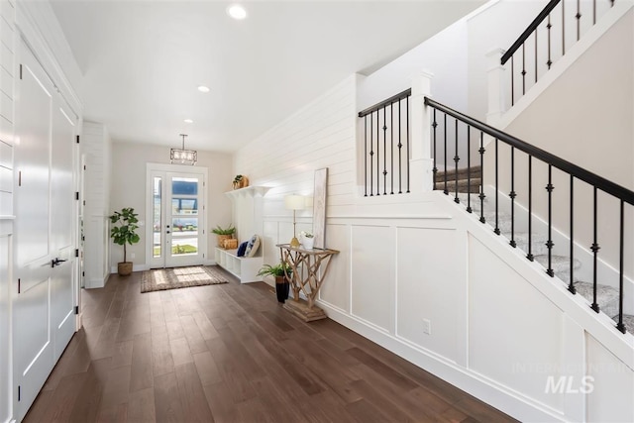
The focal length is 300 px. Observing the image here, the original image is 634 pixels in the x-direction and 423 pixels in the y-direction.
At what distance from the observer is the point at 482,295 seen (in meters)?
2.18

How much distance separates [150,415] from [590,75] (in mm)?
4171

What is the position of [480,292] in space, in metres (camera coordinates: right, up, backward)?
(1.21, -0.60, -2.19)

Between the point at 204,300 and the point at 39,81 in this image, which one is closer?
the point at 39,81

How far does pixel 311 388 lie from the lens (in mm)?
2273

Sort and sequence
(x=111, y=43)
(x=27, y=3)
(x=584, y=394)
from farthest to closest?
(x=111, y=43) → (x=27, y=3) → (x=584, y=394)

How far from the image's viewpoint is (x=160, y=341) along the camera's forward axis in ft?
10.2

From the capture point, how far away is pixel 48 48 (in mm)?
2398

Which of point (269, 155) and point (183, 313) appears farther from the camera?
point (269, 155)

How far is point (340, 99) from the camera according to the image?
3768mm

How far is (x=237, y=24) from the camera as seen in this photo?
8.61 feet

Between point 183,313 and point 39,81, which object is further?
point 183,313

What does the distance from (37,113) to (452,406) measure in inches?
146

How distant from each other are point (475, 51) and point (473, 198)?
2908 mm

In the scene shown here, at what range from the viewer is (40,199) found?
228 centimetres

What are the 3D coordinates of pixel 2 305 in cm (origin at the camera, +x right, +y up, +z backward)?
(-175, -53, -165)

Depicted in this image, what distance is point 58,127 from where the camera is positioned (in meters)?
2.78

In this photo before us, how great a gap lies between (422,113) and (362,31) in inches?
37.4

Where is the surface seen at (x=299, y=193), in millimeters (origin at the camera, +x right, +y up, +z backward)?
(-273, 281, -4664)

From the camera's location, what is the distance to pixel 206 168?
788cm

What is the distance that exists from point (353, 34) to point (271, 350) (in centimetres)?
313

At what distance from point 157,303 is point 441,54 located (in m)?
5.82

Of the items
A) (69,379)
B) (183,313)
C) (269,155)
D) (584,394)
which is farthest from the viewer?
(269,155)
